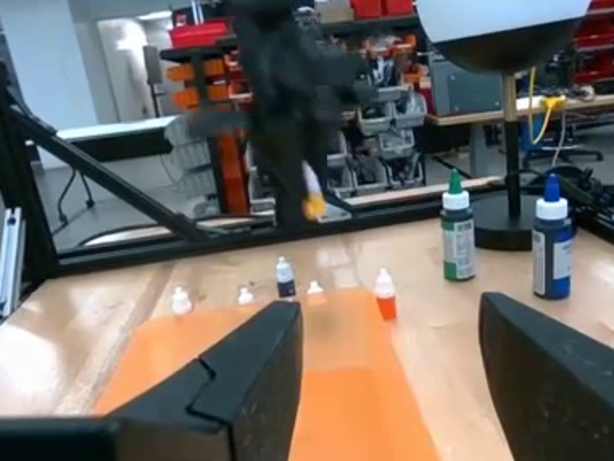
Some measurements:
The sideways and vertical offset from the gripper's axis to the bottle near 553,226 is 7.2 inches to the right and 4.6 inches down.
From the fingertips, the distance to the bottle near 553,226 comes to 16.3 inches.
